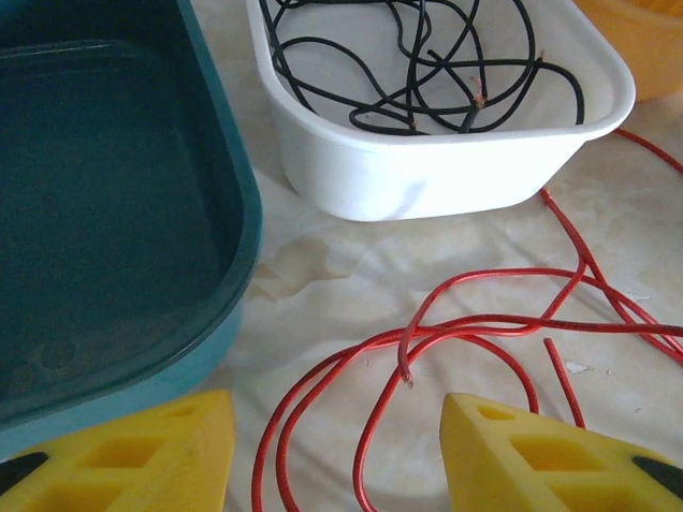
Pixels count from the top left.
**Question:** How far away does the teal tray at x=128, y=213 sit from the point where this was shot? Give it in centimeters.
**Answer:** Roughly 19cm.

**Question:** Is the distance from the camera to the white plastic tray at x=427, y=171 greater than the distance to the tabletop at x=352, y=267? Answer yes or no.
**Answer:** No.

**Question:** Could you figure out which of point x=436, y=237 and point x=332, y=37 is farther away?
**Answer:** Point x=332, y=37.

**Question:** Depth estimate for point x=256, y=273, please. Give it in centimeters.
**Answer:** Roughly 19cm.

